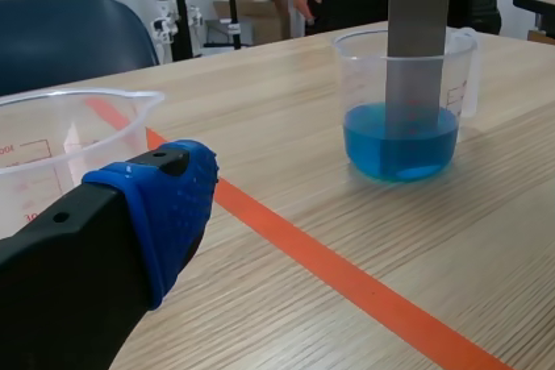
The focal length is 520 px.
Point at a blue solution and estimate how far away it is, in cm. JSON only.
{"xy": [412, 153], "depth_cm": 33.3}
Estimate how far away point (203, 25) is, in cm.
229.2
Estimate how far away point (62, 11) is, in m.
0.666
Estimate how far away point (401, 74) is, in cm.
30.5
